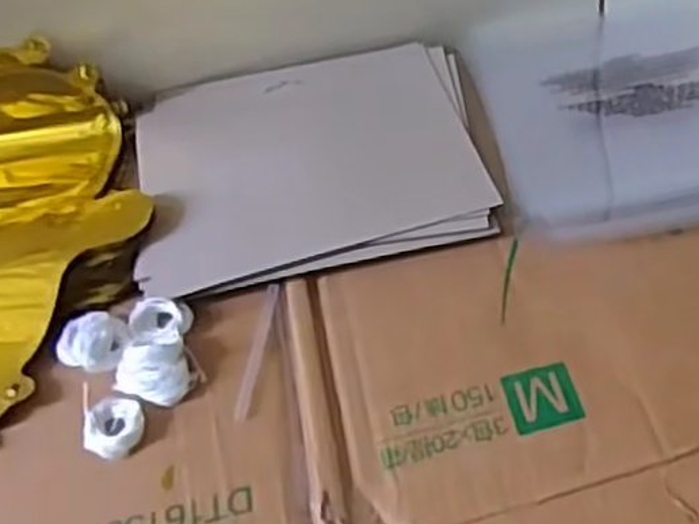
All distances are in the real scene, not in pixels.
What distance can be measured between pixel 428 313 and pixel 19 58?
0.308m

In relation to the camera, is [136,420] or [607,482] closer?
[607,482]

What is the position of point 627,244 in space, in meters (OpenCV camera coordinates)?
(0.153, -0.009, 0.500)

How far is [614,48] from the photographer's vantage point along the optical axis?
67.8cm

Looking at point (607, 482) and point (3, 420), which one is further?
point (3, 420)

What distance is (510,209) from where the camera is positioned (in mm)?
526

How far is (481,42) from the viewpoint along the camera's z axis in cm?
68.2

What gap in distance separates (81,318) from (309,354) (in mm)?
123

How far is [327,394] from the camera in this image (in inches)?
18.78

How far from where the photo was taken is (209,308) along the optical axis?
52.0 centimetres

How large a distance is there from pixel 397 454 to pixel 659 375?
13.1 centimetres

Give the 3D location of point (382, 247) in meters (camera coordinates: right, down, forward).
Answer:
(0.019, -0.009, 0.527)

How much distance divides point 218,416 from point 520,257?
0.174 m

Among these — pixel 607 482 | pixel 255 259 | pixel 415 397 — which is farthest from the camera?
pixel 255 259

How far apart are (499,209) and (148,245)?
196 mm

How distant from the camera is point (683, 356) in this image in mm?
452

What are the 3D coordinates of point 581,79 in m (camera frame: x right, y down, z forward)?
(0.153, -0.121, 0.596)

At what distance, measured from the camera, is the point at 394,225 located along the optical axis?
53.0cm

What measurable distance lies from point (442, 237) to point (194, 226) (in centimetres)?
14.0

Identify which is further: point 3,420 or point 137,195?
point 137,195

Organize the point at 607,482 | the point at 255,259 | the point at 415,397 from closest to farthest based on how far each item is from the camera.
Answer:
the point at 607,482
the point at 415,397
the point at 255,259

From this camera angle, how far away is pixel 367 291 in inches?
20.23

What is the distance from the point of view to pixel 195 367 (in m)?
0.498
